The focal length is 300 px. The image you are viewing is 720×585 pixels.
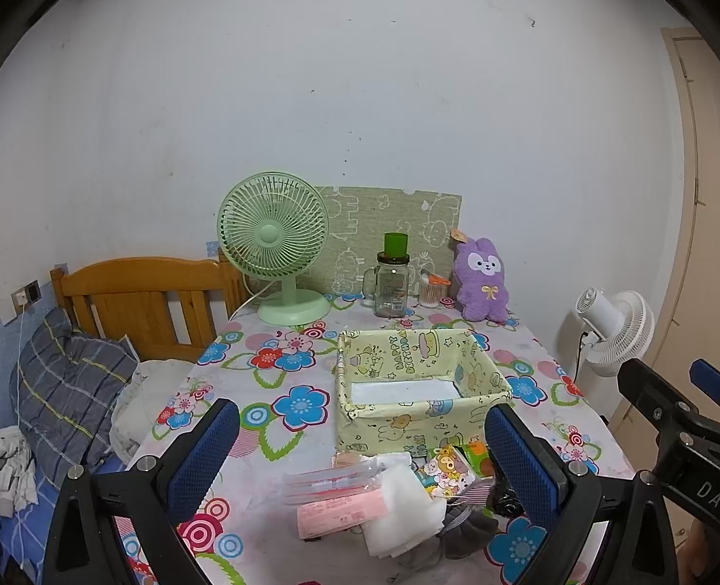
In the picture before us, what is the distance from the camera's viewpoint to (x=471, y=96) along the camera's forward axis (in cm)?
59.5

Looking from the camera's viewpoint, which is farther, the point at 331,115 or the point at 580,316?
the point at 580,316

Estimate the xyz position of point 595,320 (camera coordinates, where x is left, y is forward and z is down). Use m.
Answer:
(-0.670, 0.642, 0.064)

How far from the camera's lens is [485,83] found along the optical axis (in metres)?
0.575

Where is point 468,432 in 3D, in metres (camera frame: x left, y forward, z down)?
(-0.126, 0.297, 0.159)

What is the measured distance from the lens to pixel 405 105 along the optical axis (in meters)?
0.613

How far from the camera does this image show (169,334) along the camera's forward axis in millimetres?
808

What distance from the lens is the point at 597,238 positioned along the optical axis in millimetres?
720

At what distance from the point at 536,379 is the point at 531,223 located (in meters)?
0.475

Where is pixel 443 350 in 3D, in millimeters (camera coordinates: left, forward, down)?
(-124, 419, 85)

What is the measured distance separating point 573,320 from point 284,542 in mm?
1040

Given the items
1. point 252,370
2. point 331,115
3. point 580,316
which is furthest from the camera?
point 580,316

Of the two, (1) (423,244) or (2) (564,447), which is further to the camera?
(1) (423,244)

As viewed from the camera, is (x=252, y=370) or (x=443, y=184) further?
(x=443, y=184)

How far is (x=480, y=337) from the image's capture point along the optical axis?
1.922 ft

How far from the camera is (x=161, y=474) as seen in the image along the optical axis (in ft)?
0.182

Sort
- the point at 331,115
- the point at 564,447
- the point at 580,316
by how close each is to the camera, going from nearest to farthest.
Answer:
the point at 564,447, the point at 331,115, the point at 580,316

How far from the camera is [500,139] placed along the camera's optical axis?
25.02 inches

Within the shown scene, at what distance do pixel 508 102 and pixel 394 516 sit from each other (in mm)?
888

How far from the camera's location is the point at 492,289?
644 mm

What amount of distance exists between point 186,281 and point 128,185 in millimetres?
378

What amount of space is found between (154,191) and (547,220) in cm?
112.9

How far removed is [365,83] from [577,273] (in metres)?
0.834
